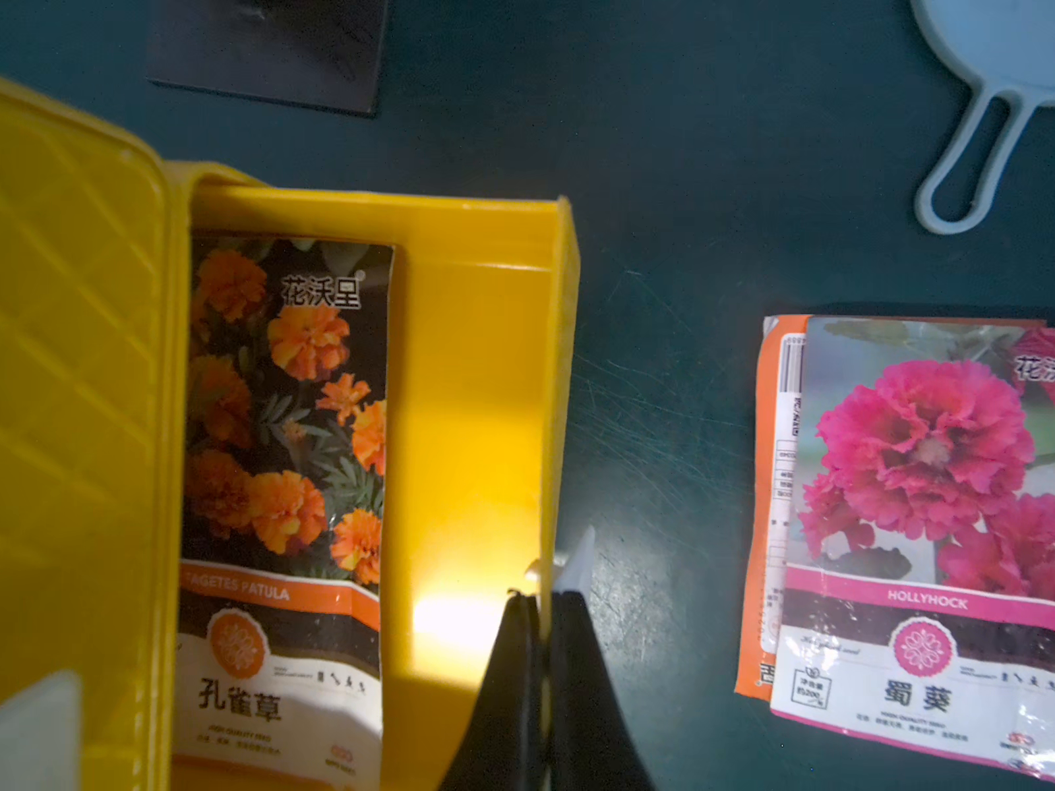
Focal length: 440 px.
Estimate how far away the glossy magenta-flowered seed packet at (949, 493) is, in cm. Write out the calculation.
Physical size ~ 17.5 cm
Opposite edges: (913, 749), (974, 324)
Apparent size = sqrt((974 - 913)**2 + (749 - 324)**2) = 429 px
Depth = focal length * physical size / apparent size = 440 * 17.5 / 429 = 17.9 cm
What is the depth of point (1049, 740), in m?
0.19
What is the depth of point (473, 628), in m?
0.17
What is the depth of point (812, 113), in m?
0.20
